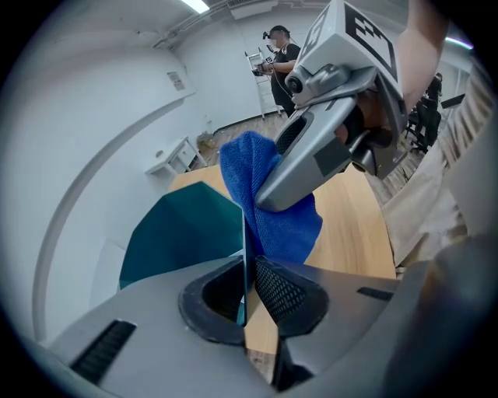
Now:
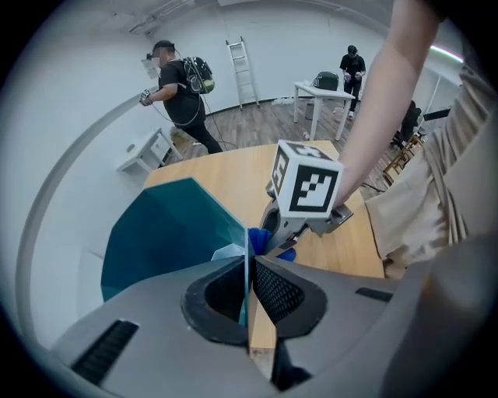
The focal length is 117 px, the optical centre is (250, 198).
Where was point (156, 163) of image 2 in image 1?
[183, 168]
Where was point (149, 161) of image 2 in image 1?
[175, 166]
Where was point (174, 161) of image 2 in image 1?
[199, 167]
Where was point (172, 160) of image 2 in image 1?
[197, 166]
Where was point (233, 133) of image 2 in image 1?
hidden
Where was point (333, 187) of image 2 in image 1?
moved
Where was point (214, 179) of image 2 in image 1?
hidden
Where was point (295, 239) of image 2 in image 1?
moved
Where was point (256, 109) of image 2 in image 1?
[278, 118]
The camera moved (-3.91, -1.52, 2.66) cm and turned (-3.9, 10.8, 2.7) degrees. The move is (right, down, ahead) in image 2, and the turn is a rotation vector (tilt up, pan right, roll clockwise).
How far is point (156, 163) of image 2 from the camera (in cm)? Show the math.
Same point in image 1: (183, 168)
Lens distortion: too large to triangulate
Depth ≈ 201.1 cm
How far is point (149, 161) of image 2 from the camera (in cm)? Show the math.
Same point in image 1: (175, 166)
Lens distortion: too large to triangulate
Depth ≈ 181.9 cm
